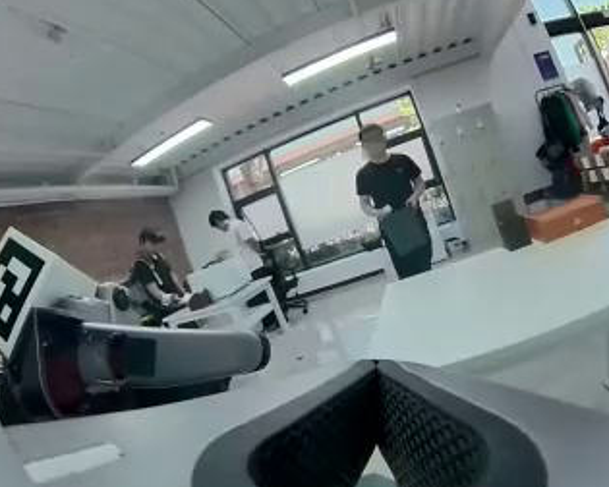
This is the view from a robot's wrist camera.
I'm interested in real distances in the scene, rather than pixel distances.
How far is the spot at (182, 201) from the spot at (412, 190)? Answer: 4.32 m
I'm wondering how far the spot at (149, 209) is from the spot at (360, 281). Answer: 3.67 m
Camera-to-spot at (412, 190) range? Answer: 2.17 m
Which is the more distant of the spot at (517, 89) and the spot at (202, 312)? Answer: The spot at (517, 89)
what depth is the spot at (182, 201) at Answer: 5.23 m
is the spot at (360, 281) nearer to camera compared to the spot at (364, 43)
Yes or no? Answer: No
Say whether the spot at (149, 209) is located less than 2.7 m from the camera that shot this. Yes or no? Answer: No
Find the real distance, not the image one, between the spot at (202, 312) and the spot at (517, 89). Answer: 4.65 m
